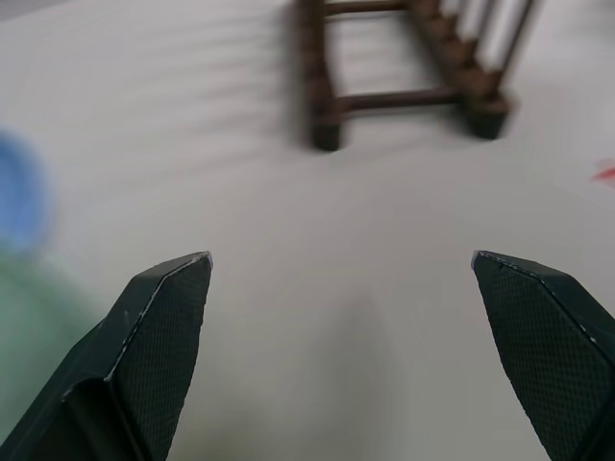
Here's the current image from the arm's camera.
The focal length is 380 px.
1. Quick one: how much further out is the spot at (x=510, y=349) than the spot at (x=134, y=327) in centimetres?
2.2 cm
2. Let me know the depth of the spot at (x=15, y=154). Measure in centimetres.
21.2 cm
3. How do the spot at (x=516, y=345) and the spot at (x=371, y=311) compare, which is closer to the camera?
The spot at (x=516, y=345)
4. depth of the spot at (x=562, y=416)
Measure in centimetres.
6.7 cm
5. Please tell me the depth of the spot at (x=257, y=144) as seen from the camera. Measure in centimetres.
21.0 cm
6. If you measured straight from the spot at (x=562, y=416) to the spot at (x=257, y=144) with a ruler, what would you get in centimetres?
18.0 cm
